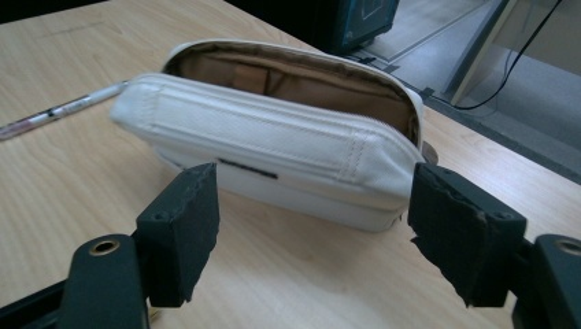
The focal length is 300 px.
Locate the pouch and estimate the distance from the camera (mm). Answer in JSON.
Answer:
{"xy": [274, 144], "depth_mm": 186}

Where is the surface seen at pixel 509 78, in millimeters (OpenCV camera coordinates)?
(1265, -493, 1704)

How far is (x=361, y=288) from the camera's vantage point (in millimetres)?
214

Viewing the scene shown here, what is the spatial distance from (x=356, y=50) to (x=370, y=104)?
1.721 m

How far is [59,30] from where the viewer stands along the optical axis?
43.1 centimetres

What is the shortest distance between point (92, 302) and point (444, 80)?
1.881 metres

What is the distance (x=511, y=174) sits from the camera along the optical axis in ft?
0.978

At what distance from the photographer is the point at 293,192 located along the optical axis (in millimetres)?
229

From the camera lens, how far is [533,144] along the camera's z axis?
1353 millimetres

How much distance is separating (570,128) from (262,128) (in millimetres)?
1879

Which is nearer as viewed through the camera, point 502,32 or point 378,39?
point 502,32

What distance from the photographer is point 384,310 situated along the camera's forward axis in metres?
0.205

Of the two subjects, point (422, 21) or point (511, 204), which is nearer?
point (511, 204)

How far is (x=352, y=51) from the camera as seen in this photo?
1.771 metres

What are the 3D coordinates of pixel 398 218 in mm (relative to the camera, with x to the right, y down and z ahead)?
(93, 47, 255)

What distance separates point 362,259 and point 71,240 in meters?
0.222

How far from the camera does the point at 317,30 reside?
1.417 m

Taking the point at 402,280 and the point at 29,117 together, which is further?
the point at 29,117
